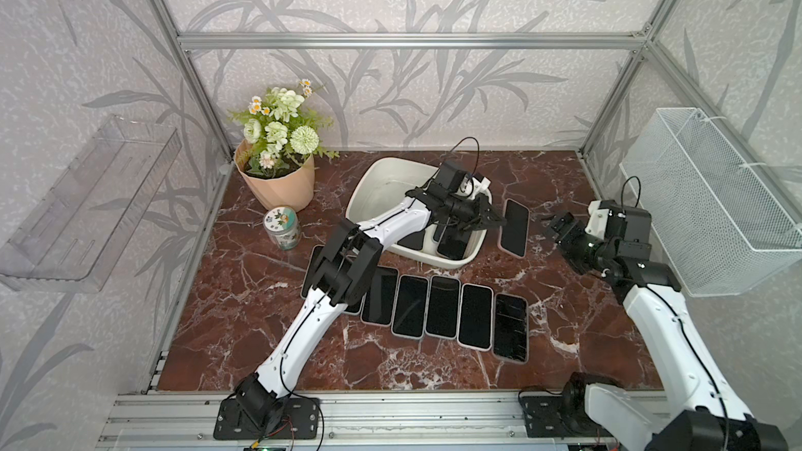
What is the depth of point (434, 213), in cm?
80.1
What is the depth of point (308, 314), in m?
0.65
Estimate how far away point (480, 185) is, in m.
0.94
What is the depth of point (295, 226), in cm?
97.8
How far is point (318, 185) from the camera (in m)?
1.14
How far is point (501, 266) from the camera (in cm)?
97.0
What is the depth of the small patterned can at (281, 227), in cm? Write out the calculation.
Endpoints: (281, 206), (281, 248)
True span ≈ 10.8 cm
Span in pixels = 248 − 206 = 42 px
Focal length ≈ 380 px
Distance = focal length × true span / span in pixels = 380 × 10.8 / 42 = 97.7 cm
